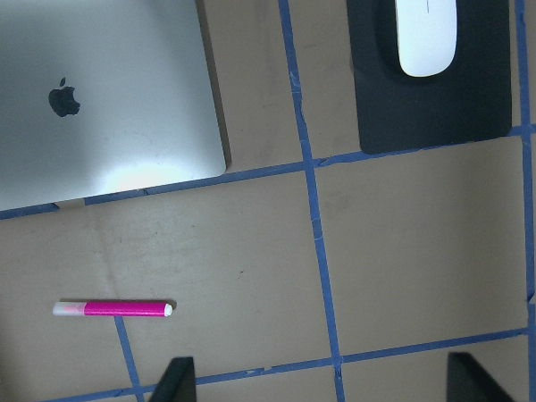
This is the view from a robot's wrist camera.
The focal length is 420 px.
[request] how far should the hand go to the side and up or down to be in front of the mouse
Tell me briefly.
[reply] Roughly 0.124 m right and 0.200 m up.
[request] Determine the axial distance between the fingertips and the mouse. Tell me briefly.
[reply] Around 0.272 m to go.
